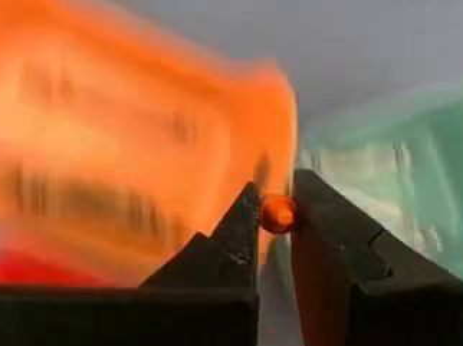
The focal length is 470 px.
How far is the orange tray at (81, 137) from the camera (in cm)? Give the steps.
Physical size ≈ 13.4 cm
Edges: (31, 251), (145, 22)
Size in the image = √((145 − 31)² + (251 − 22)²) = 256 px
Distance = focal length × physical size / size in the image = 470 × 13.4 / 256 = 24.6 cm
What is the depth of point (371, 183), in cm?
28.9
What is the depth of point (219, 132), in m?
0.261
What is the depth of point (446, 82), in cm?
33.1
